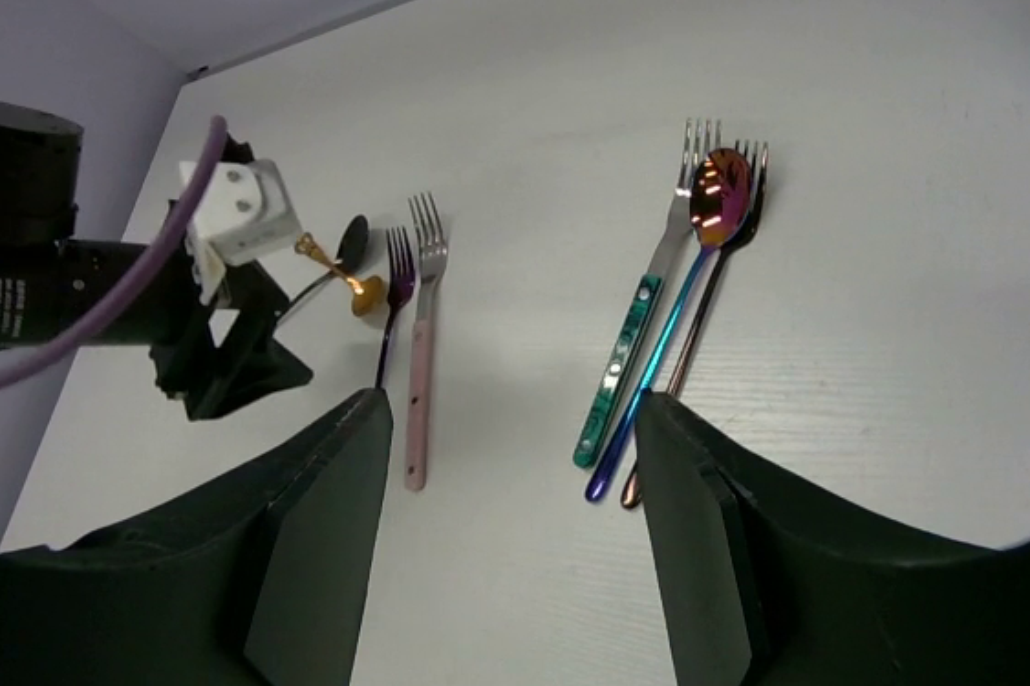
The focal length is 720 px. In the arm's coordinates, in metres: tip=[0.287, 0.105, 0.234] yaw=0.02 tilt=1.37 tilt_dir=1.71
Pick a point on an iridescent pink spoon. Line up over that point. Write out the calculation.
Iridescent pink spoon: pixel (721, 198)
Where the gripper would land: (788, 555)
Error right in the image ≈ 0.002 m
Error up in the image ≈ 0.184 m
Image right, in the arm's axes = (cos(yaw), sin(yaw)) = (cos(0.02), sin(0.02)) = (1.000, 0.020)
Image up, in the arm's axes = (-sin(yaw), cos(yaw)) = (-0.020, 1.000)
Move = error right × image right + error up × image up = 0.002 × (1.000, 0.020) + 0.184 × (-0.020, 1.000) = (-0.002, 0.184) m
New position = tip + move = (0.287, 0.105) + (-0.002, 0.184) = (0.285, 0.289) m
Distance to move = √((-0.002)² + 0.184²) = 0.184 m
Lined up to begin with (within 0.02 m)? 0.184 ≥ 0.02, so no
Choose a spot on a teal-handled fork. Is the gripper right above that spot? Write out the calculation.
Teal-handled fork: pixel (622, 359)
Where the gripper would land: (788, 555)
Error right in the image ≈ -0.070 m
Error up in the image ≈ 0.110 m
Image right, in the arm's axes = (cos(yaw), sin(yaw)) = (cos(0.02), sin(0.02)) = (1.000, 0.020)
Image up, in the arm's axes = (-sin(yaw), cos(yaw)) = (-0.020, 1.000)
Move = error right × image right + error up × image up = -0.070 × (1.000, 0.020) + 0.110 × (-0.020, 1.000) = (-0.072, 0.109) m
New position = tip + move = (0.287, 0.105) + (-0.072, 0.109) = (0.215, 0.214) m
Distance to move = √((-0.072)² + 0.109²) = 0.131 m
Lined up (within 0.02 m)? 0.131 ≥ 0.02, so no
